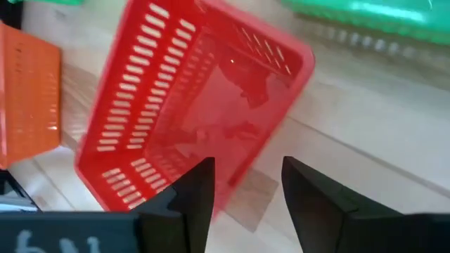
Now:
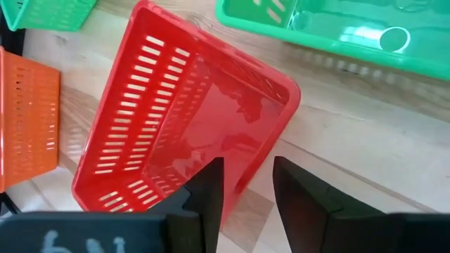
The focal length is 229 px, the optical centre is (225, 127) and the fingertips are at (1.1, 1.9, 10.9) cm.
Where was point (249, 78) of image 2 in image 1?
[257, 51]
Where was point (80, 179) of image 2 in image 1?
[82, 158]
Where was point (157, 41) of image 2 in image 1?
[162, 10]
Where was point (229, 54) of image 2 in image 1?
[239, 19]
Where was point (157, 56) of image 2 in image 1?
[161, 28]
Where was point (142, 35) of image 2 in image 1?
[146, 3]
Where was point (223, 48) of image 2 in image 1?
[233, 13]
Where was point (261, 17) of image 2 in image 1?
out of view
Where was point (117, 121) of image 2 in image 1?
[118, 99]
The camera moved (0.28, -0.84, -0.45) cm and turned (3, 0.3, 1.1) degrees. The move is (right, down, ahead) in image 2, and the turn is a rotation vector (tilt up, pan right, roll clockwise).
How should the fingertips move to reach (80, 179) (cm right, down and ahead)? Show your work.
In image 1: (82, 158)
Lens distortion: small
With the camera's turn undone = (82, 158) rotated by (-3, -0.3, -1.1) degrees = (80, 173)
Parallax in y = 173 - 179 = -6 px, too small to triangulate
Depth: about 17.6 cm
Right of the camera: about -11.3 cm
Down from the camera: about 4.0 cm
From the fingertips = (right, down, depth) - fingertips = (-11.3, 4.0, 17.6) - (1.1, 1.9, 10.9) = (-12.4, 2.1, 6.7) cm
Would the fingertips close on that exact spot? no
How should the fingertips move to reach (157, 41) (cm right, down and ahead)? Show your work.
In image 1: (162, 10)
Lens distortion: small, but there's too little parallax to triangulate reliably
Depth: about 16.5 cm
Right of the camera = (x - centre x) * depth / focal length = (157 - 225) * 16.5 / 229 = -4.9 cm
Down from the camera = (y - centre y) * depth / focal length = (41 - 127) * 16.5 / 229 = -6.2 cm
From the fingertips = (right, down, depth) - fingertips = (-4.9, -6.2, 16.5) - (1.1, 1.9, 10.9) = (-6.0, -8.1, 5.6) cm
Would the fingertips close on that exact spot? no
